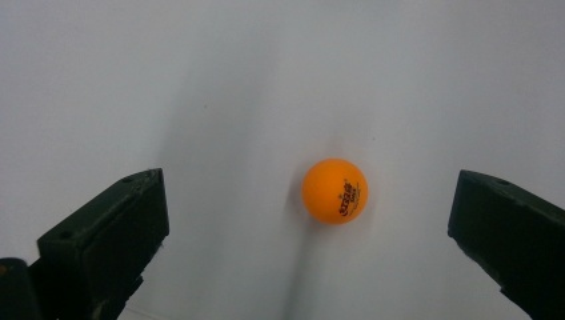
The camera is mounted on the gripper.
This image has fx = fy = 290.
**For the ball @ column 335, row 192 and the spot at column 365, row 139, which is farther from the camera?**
The spot at column 365, row 139

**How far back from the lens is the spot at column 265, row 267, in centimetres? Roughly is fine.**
20 cm

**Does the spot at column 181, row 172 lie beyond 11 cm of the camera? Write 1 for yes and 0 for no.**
1

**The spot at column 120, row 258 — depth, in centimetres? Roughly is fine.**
6 cm

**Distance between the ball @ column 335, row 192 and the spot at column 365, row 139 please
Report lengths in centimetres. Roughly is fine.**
6 cm

